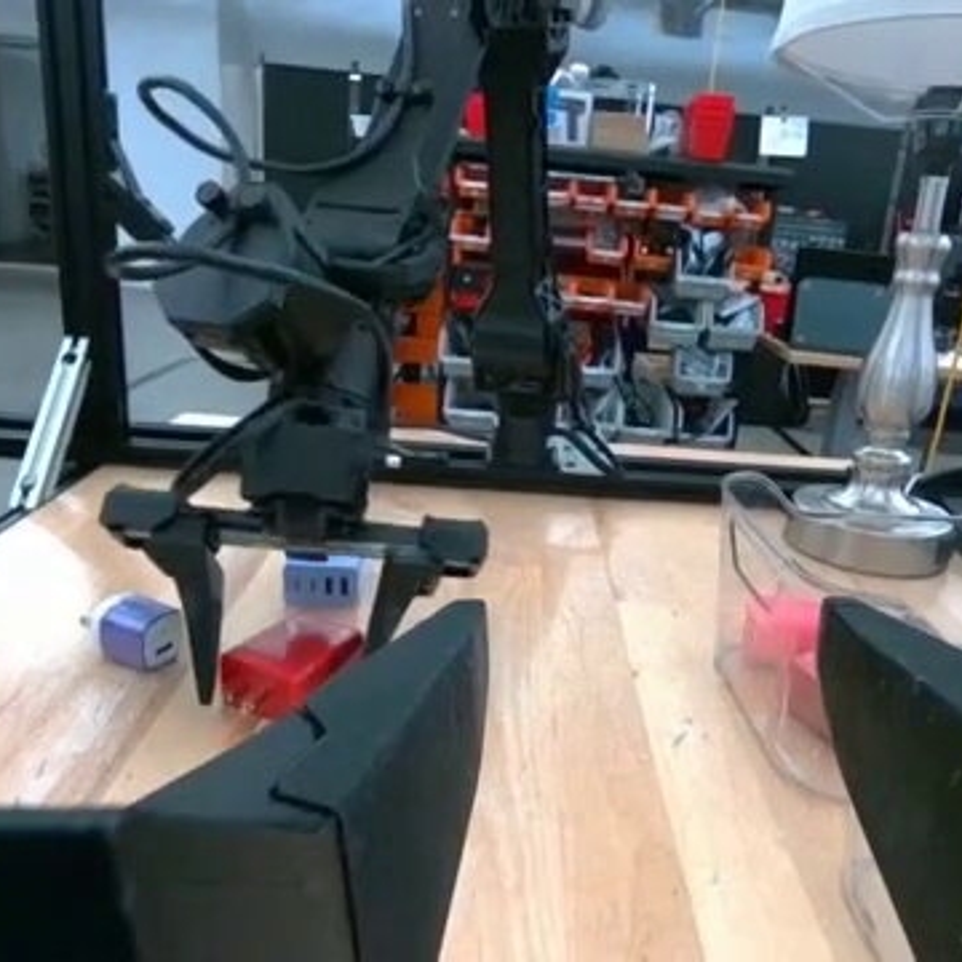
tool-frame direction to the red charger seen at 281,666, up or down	down
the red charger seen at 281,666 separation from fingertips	33.5 centimetres
